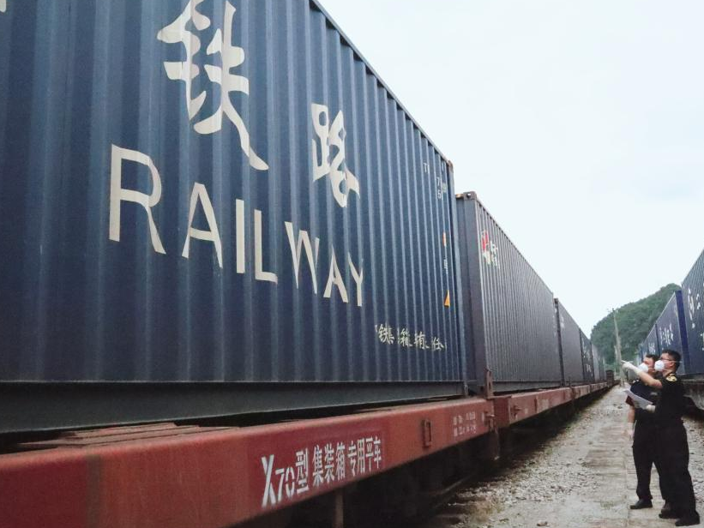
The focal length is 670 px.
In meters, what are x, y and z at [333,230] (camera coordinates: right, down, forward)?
(-0.10, -0.18, 3.67)

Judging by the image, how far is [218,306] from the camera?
261cm

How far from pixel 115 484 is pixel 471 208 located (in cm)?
625

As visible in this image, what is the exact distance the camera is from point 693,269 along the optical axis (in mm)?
13538

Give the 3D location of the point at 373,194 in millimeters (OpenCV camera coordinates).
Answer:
(138, -450, 4336)

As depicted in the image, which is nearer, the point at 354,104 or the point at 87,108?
the point at 87,108

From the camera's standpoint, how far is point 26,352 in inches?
70.7

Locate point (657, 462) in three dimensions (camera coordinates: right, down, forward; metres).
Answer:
(2.47, 1.60, 5.41)

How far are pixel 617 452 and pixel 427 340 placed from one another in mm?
5704

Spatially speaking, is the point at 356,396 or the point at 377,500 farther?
the point at 377,500

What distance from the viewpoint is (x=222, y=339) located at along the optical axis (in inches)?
103

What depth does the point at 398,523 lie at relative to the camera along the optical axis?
5.15 meters

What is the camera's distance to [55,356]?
188 centimetres

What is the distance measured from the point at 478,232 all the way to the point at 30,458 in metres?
6.48

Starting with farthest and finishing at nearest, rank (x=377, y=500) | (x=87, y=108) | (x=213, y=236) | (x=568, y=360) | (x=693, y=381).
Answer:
(x=568, y=360), (x=693, y=381), (x=377, y=500), (x=213, y=236), (x=87, y=108)

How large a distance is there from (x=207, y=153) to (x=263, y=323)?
758 mm

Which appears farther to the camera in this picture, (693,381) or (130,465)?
(693,381)

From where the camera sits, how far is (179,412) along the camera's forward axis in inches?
93.1

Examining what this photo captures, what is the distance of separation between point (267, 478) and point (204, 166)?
1.19 metres

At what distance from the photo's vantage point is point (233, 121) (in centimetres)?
284

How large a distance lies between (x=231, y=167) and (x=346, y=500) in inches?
89.9

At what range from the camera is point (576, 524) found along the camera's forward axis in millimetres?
5005

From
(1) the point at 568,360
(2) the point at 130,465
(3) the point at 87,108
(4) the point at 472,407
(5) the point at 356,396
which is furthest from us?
(1) the point at 568,360
